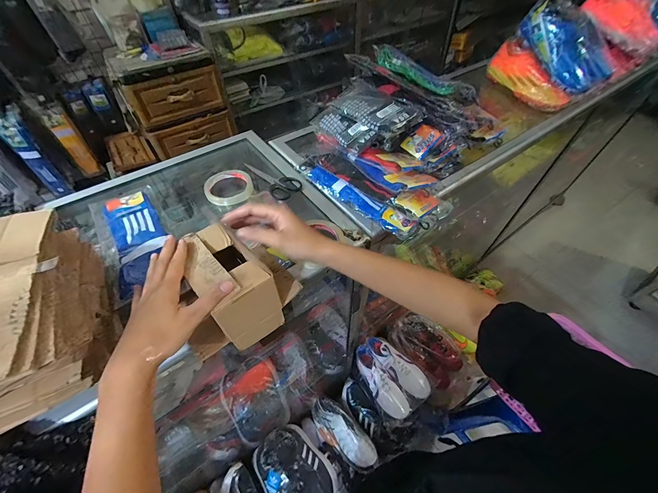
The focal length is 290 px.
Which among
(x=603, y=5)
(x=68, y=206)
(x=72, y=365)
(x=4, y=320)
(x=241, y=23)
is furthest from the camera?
(x=241, y=23)

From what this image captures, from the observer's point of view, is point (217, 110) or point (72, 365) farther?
point (217, 110)

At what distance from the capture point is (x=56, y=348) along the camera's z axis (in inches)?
10.52

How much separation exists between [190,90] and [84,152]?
2.224 ft

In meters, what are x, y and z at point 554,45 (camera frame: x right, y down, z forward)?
(0.572, -0.509, 0.728)

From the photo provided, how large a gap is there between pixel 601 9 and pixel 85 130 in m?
2.19

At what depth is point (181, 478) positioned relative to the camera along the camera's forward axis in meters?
0.80

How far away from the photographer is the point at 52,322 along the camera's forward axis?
27.8 centimetres

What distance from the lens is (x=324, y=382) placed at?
41.32 inches

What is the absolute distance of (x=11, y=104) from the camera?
129.4 cm

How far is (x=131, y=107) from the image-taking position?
4.325 ft

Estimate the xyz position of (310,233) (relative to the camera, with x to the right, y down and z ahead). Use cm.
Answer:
(-2.4, -1.6, 36.1)

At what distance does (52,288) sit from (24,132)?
1.57m

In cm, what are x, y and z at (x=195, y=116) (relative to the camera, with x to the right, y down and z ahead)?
(-66.9, -65.3, 143.7)

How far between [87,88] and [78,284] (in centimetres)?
162.6

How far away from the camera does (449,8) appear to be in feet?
7.07

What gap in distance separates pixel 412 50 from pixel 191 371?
269.7cm

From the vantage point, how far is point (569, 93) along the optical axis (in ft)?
2.46

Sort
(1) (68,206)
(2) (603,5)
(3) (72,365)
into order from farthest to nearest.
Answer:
1. (2) (603,5)
2. (1) (68,206)
3. (3) (72,365)

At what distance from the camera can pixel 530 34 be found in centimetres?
76.6

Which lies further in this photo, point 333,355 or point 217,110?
point 217,110

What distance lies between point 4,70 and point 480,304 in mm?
1891

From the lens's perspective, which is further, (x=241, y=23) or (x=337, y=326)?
(x=241, y=23)
